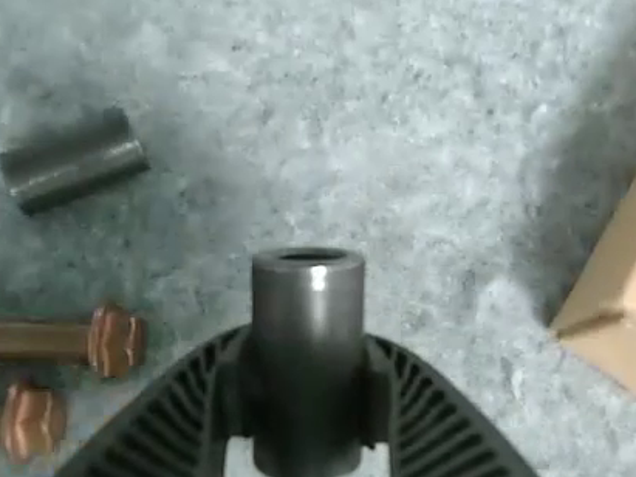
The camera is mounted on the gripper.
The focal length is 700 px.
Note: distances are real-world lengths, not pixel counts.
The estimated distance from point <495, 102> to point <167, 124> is 98 millimetres.
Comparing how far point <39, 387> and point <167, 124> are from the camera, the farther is point <167, 124>.
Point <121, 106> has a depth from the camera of 197 millimetres.
